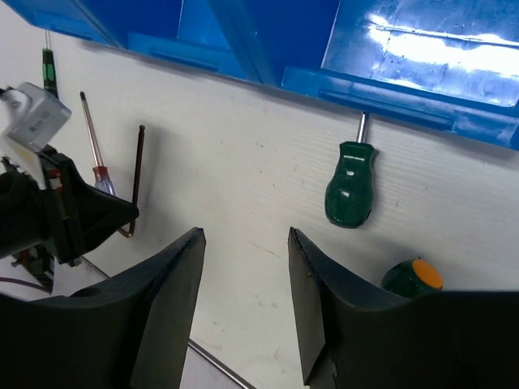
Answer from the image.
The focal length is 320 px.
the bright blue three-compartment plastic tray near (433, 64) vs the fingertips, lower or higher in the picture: higher
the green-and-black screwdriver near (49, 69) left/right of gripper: left
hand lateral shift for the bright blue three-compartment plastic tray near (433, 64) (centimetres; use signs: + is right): 11.5
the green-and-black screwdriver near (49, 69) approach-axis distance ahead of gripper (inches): 12.5
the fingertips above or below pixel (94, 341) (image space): above
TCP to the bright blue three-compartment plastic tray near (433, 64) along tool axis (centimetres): 11.1
